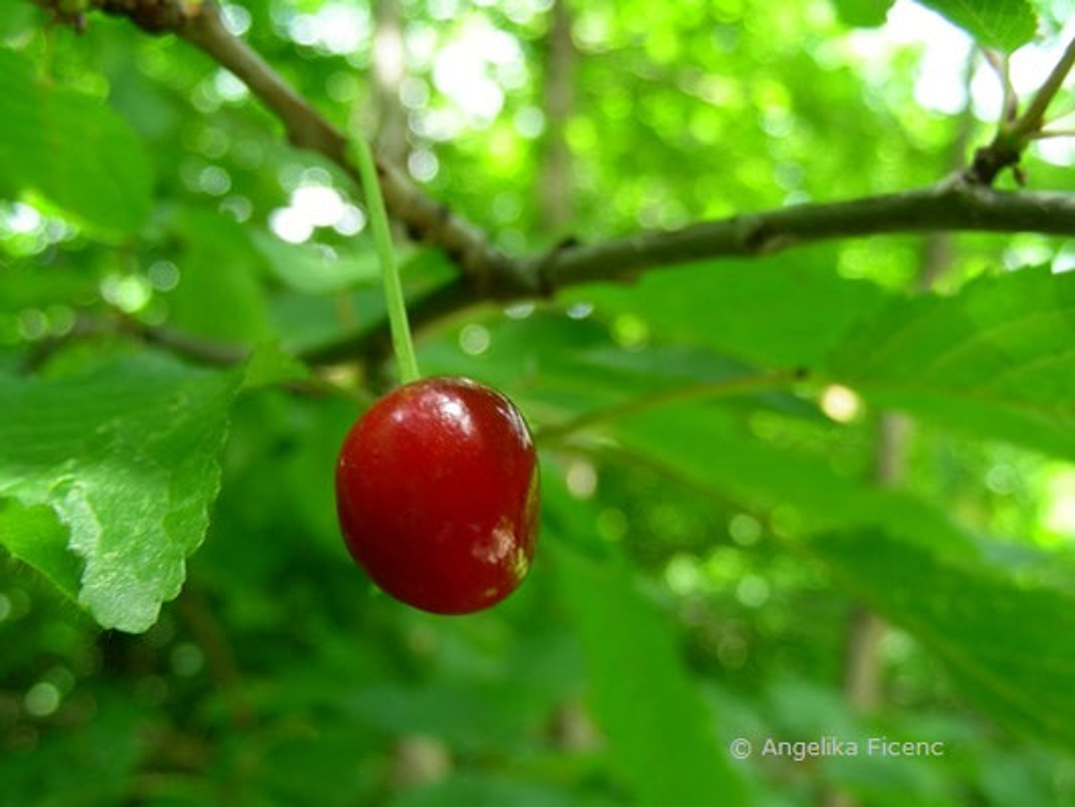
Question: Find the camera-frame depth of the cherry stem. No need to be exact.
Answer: Around 14 centimetres.

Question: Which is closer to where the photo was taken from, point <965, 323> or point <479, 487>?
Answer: Point <479, 487>, by the look of it.

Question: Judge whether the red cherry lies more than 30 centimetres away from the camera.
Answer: no

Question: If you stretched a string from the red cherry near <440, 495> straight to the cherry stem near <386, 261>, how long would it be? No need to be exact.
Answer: About 2 centimetres apart.

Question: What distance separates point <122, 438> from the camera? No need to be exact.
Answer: 15 centimetres, roughly.

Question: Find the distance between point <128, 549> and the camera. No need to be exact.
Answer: That's 13 centimetres.

